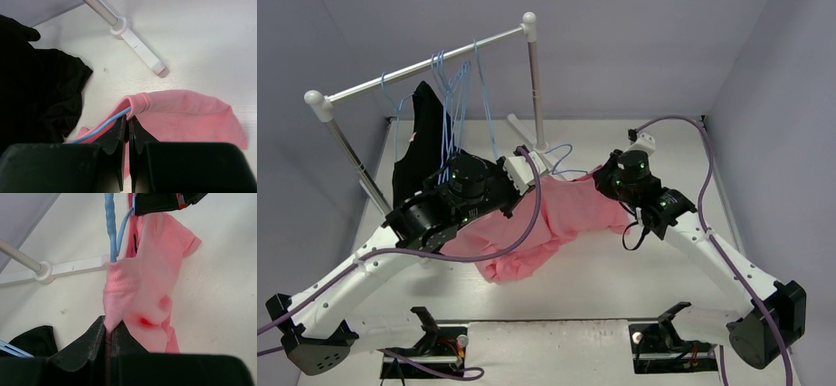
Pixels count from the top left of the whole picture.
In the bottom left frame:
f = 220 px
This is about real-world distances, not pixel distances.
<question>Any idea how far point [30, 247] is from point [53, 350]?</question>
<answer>13.0 inches</answer>
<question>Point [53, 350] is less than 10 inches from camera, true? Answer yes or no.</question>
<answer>no</answer>
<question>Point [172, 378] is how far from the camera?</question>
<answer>1.3 inches</answer>
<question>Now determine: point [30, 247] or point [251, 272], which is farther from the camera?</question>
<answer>point [30, 247]</answer>
